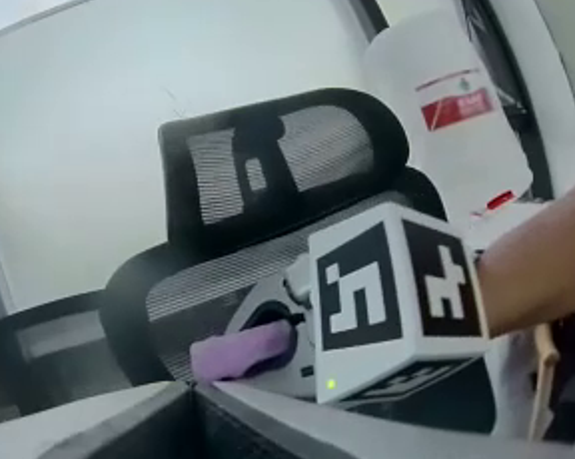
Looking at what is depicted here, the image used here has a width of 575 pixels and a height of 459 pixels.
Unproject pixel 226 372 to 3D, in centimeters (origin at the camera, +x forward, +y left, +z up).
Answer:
(21.9, 4.2, -11.2)

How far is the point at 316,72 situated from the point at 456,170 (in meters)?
0.691

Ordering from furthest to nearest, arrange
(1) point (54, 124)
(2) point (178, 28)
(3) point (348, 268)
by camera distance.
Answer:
(2) point (178, 28), (1) point (54, 124), (3) point (348, 268)

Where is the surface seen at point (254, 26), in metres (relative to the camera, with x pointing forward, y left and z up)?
(1.041, 0.083, 0.777)

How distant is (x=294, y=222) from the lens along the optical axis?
41.0 cm

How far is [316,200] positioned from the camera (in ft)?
1.416

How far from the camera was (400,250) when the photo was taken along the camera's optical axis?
142mm

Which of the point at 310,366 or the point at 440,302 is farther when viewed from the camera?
the point at 310,366

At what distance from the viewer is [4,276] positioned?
75.9 centimetres

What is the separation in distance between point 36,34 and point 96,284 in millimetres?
1009

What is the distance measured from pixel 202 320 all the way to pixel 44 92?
3.519 feet

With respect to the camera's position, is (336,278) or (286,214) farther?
(286,214)

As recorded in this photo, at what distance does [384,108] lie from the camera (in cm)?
43.3

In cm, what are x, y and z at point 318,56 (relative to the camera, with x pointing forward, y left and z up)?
(113.2, -15.1, 67.1)

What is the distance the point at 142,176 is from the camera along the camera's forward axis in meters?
0.927

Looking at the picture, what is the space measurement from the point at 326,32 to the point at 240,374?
4.299 feet

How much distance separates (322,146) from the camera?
44.0 centimetres

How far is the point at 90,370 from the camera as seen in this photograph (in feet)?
1.571

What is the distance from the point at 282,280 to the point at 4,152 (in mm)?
1148

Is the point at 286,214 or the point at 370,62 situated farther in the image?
the point at 370,62

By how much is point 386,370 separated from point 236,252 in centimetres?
26.1

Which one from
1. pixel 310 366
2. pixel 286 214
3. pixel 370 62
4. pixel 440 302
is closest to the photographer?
pixel 440 302

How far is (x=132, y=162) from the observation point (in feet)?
2.995
